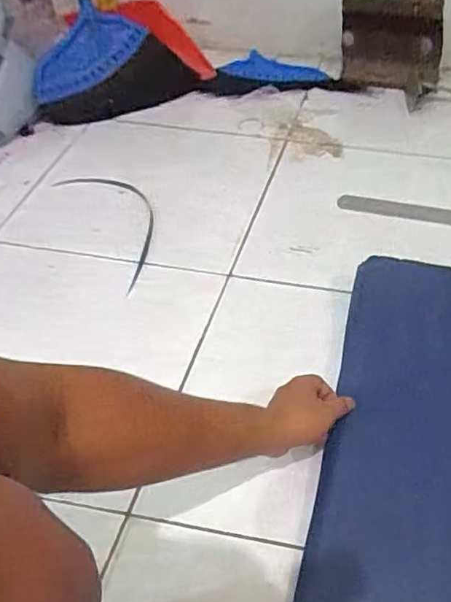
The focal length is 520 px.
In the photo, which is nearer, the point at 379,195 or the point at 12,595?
the point at 12,595

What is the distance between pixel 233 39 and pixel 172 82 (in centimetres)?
36.5

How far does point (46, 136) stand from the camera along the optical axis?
3.942 feet

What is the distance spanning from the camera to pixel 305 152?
1115 mm

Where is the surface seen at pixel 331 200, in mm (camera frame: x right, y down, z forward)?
(194, -167, 964)

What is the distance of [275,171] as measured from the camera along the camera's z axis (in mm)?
1063

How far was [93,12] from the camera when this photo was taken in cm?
121.9

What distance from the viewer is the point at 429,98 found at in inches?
46.11

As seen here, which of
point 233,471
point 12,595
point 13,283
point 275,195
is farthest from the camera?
point 275,195

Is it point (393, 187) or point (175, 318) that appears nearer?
point (175, 318)

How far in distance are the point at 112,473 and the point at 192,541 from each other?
20.6 cm

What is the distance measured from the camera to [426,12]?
122.2 cm

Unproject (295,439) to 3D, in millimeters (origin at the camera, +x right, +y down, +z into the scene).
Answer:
(71, 142, 507)

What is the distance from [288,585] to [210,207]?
677 millimetres

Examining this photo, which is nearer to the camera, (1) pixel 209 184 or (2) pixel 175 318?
(2) pixel 175 318

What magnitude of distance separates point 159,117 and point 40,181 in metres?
0.306

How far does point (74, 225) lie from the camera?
0.992m

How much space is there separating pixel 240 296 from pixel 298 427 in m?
0.338

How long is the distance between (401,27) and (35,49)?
758 millimetres

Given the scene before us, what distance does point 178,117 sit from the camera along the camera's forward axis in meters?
1.233

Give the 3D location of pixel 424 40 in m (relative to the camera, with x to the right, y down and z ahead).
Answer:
(0.458, -0.566, 1.264)

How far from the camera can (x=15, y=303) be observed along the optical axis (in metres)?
0.876

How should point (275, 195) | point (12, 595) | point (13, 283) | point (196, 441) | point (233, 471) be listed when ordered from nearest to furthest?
point (12, 595)
point (196, 441)
point (233, 471)
point (13, 283)
point (275, 195)
